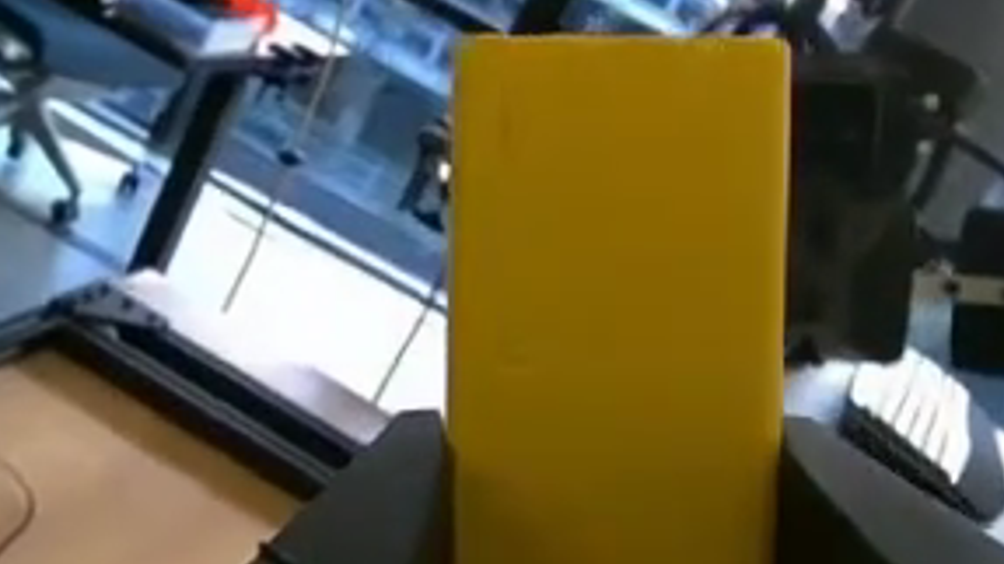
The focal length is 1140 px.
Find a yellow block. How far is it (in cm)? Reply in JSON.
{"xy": [617, 145], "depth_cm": 9.5}
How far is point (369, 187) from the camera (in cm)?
366.7
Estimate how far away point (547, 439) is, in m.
0.094
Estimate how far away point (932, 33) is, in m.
0.963
